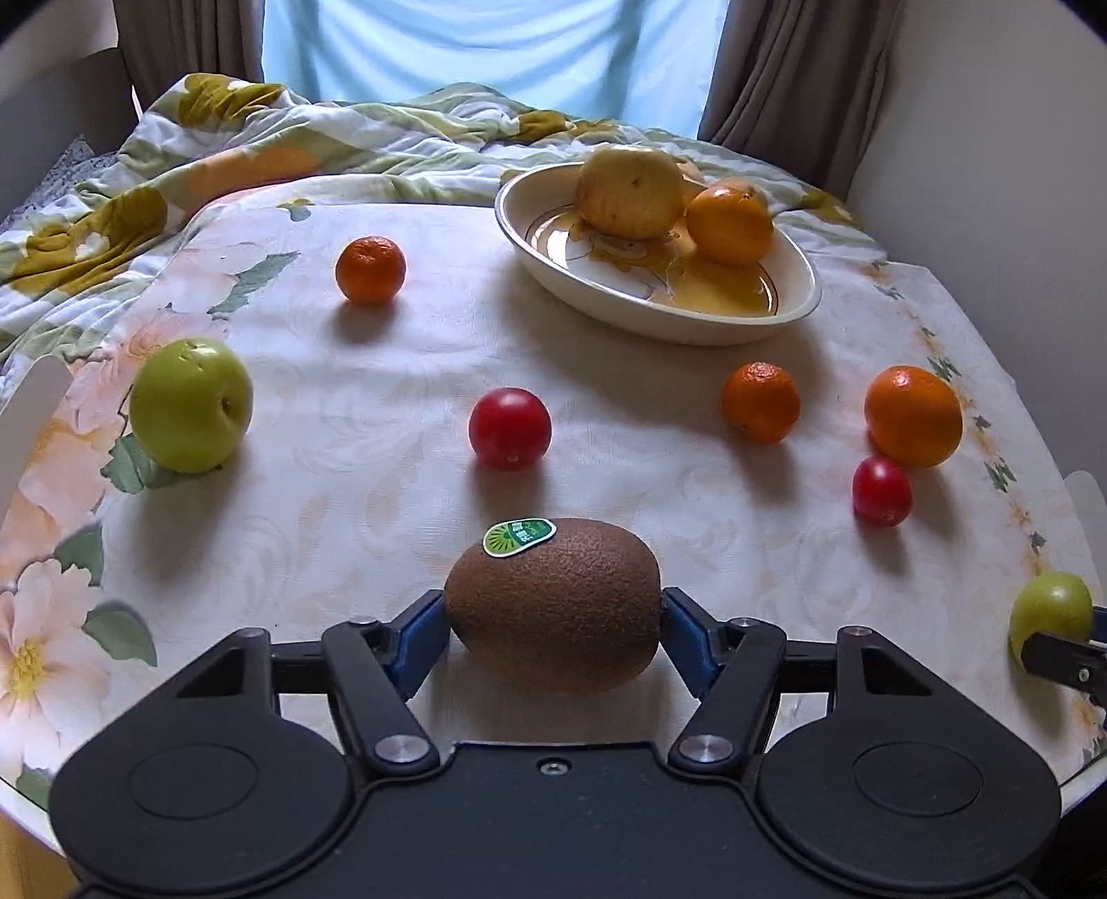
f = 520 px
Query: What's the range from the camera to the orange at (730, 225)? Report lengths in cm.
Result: About 27.6 cm
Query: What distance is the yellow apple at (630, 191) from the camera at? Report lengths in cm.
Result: About 26.8 cm
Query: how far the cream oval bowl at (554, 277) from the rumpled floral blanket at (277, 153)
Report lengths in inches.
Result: About 30.1 in
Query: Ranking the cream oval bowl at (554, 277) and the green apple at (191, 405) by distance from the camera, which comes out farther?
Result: The cream oval bowl
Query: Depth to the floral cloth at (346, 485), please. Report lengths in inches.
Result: About 7.3 in
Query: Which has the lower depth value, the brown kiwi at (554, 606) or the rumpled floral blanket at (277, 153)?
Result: The brown kiwi
